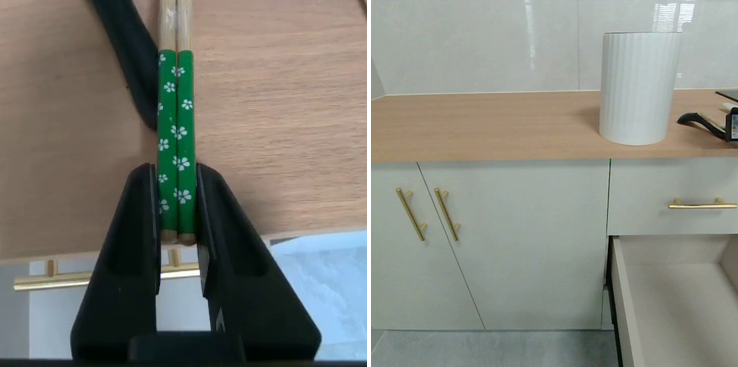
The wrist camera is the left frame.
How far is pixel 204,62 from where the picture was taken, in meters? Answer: Close to 0.176 meters.
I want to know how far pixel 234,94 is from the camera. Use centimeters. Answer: Maybe 17.4 centimeters.
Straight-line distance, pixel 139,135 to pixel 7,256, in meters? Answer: I get 0.082 meters.
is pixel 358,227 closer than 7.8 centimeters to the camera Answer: no
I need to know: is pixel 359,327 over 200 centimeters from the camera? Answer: no
